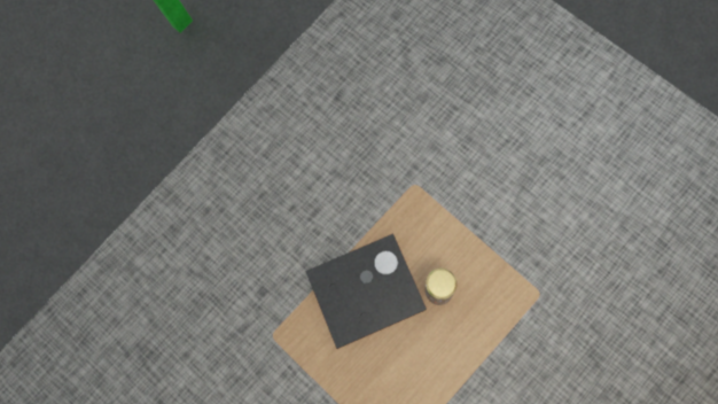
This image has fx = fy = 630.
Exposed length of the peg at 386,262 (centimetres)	0.7
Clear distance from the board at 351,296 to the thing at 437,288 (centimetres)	0.9
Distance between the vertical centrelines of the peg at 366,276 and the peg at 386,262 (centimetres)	4.5
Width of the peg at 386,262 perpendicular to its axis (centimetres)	4.3
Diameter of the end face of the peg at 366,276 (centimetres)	2.4
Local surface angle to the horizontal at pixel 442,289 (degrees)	1
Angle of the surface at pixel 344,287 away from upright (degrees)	88
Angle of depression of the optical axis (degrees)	75
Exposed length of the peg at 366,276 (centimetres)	0.8
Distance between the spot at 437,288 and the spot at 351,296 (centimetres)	19.8
